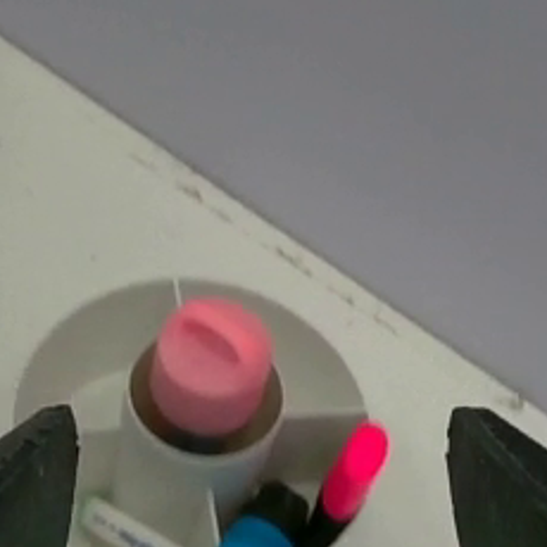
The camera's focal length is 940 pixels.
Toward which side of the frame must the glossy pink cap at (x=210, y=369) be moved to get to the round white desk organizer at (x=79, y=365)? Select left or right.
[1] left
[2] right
1
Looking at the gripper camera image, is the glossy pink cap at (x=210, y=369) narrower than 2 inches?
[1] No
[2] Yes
2
